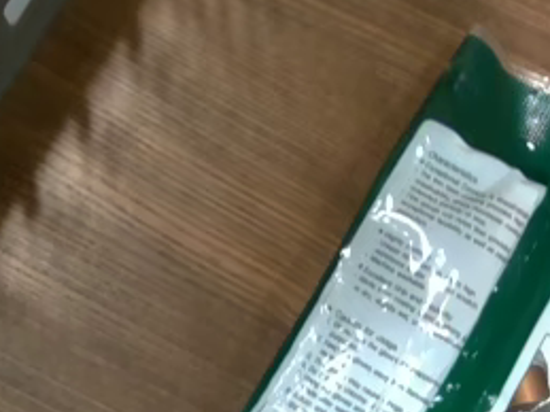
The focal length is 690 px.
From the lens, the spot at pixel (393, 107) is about 27.1 centimetres away.
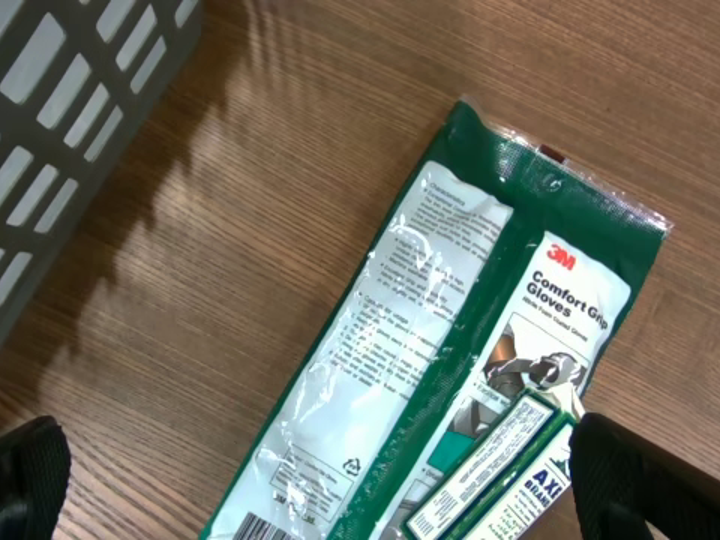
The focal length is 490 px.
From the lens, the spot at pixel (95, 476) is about 23.4 centimetres away.
